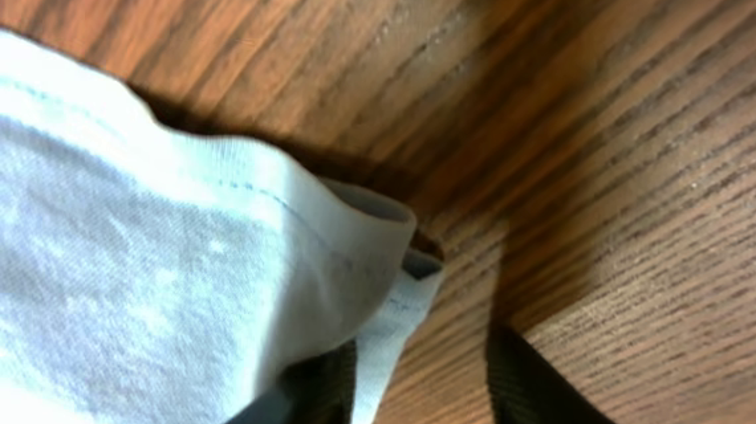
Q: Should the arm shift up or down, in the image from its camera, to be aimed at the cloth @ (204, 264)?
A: Up
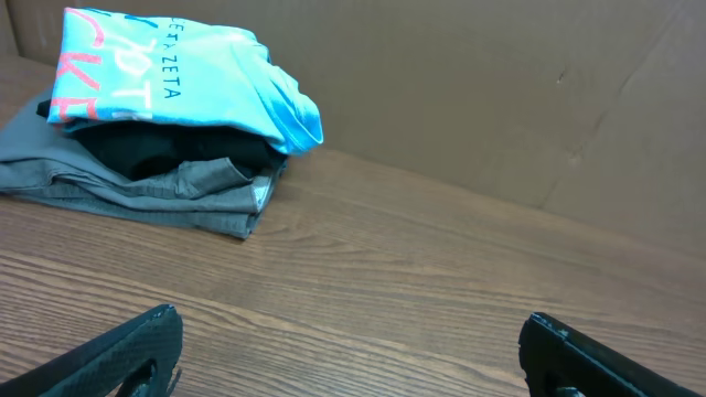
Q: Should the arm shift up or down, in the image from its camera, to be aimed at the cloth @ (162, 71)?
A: Up
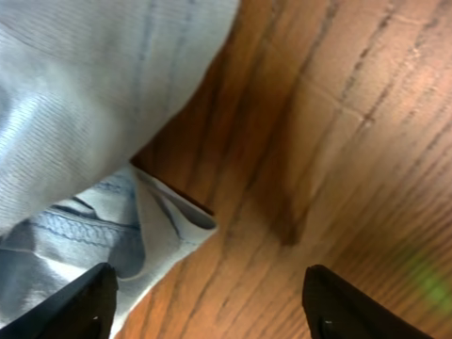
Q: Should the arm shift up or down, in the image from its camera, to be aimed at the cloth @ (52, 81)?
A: Up
